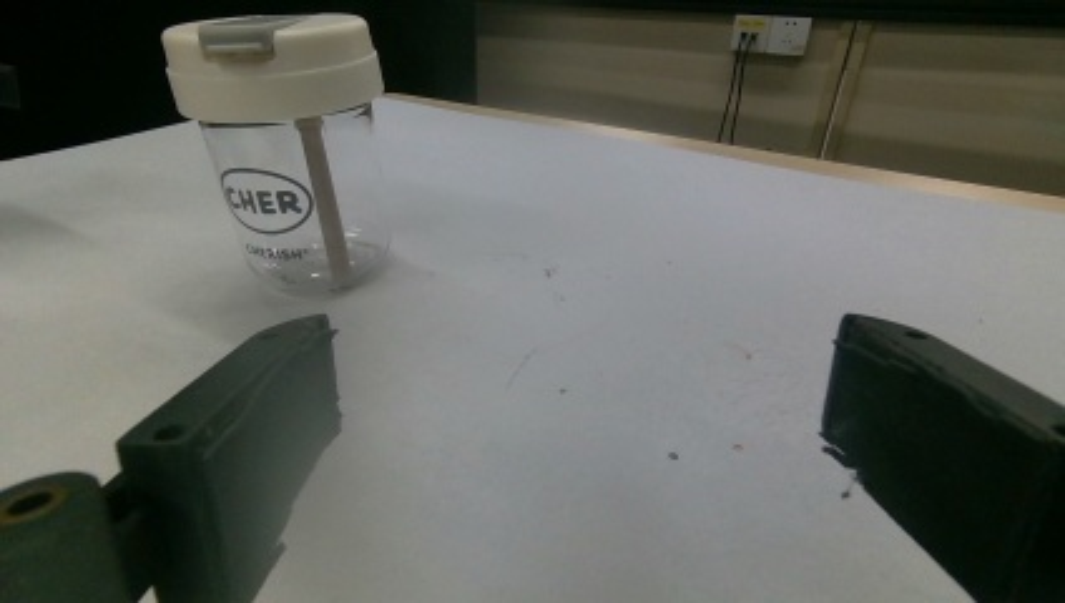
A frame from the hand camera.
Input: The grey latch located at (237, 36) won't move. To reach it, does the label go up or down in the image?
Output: Up
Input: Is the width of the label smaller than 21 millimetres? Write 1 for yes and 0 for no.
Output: 0
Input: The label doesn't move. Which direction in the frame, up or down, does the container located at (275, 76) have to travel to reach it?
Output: Down
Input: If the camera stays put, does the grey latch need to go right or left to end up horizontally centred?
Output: Right
